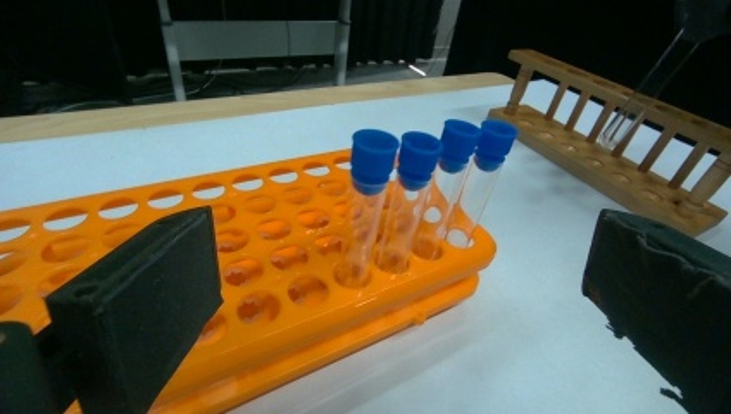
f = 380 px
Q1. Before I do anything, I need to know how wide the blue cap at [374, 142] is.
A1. 1.4 cm

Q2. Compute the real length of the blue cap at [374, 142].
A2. 2.3 cm

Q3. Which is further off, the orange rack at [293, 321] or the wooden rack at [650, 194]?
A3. The wooden rack

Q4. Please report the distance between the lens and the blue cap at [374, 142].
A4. 13.1 cm

